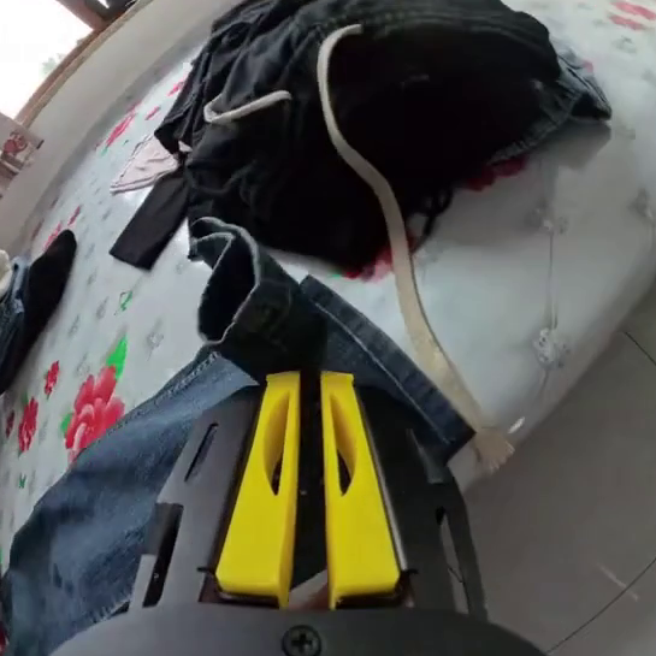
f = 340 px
Prompt: How much farther away does the spot at pixel (290, 225) sit than the spot at pixel (497, 302), in cm? Round it. Answer in JSON.
Response: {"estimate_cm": 8}

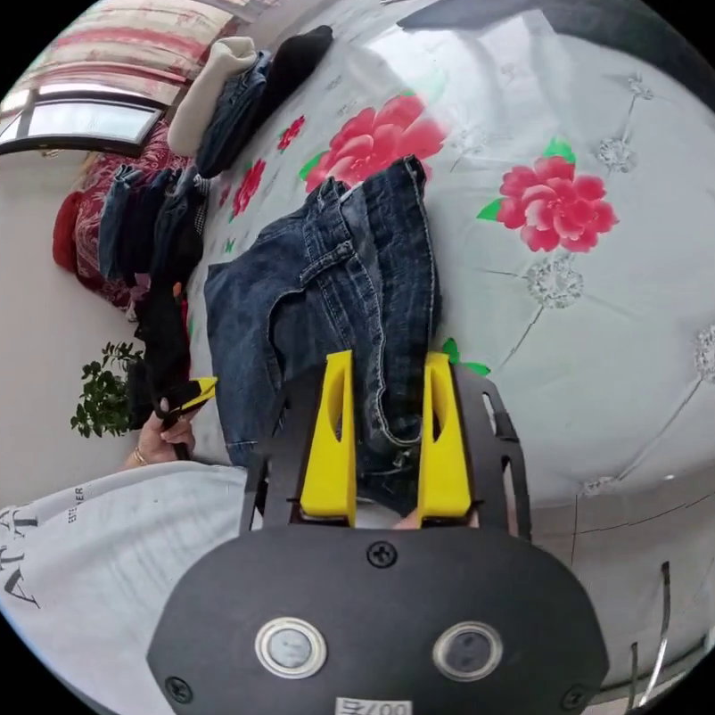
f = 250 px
Prompt: How much farther away does the spot at pixel (454, 163) sit than the spot at pixel (585, 336), in cm? Round it. Answer in JSON.
Response: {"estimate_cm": 5}

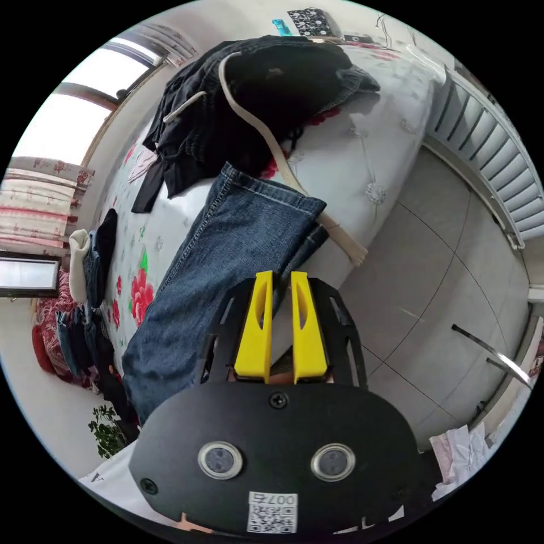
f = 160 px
Prompt: How much farther away does the spot at pixel (209, 178) sit than the spot at pixel (284, 137), in cm? Round it. Answer in JSON.
Response: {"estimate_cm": 6}

